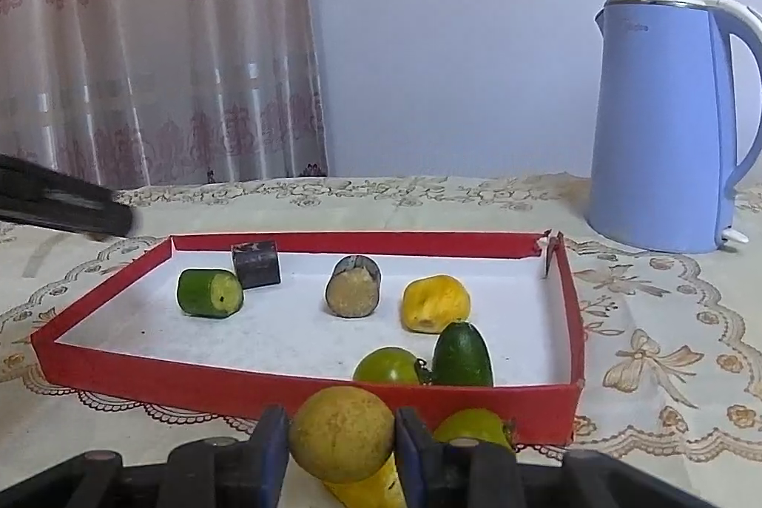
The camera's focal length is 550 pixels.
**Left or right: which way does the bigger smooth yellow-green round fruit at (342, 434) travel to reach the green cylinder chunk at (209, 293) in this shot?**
Left

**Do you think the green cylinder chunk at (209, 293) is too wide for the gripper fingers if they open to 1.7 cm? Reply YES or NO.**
YES

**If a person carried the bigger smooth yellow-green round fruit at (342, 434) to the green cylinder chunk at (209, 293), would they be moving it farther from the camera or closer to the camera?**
Farther

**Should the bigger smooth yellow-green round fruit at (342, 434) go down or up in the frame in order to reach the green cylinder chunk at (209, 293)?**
Up

